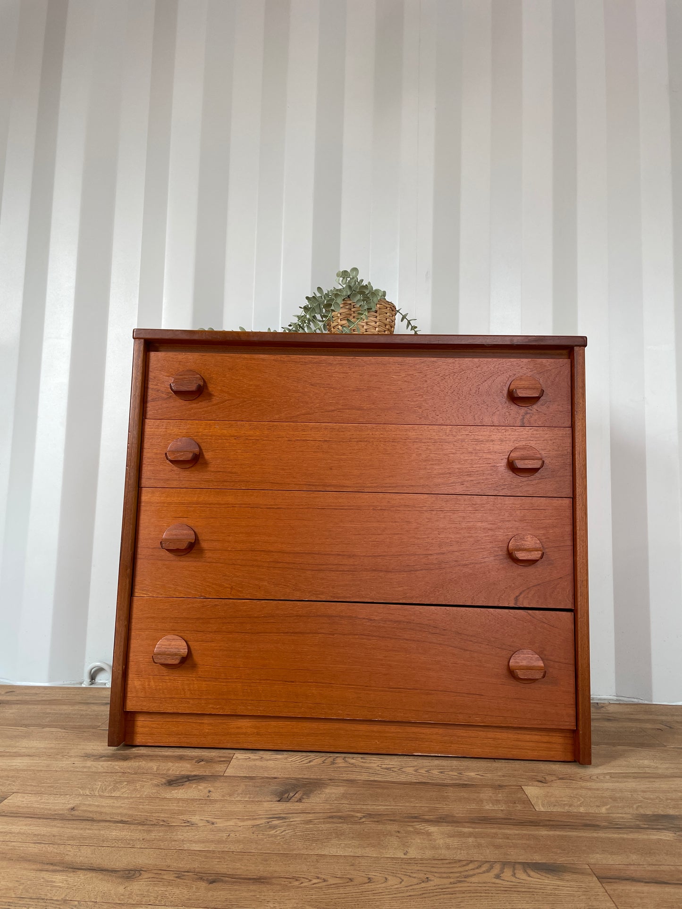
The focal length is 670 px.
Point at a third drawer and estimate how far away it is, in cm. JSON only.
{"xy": [352, 546], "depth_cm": 118.2}
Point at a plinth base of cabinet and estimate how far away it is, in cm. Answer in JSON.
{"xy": [347, 734], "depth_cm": 115.9}
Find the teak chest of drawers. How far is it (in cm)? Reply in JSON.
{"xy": [357, 544], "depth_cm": 118.2}
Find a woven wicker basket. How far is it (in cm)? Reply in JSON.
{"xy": [368, 323], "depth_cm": 132.8}
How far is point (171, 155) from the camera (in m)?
1.71
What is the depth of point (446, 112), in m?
1.68
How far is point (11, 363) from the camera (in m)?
1.67
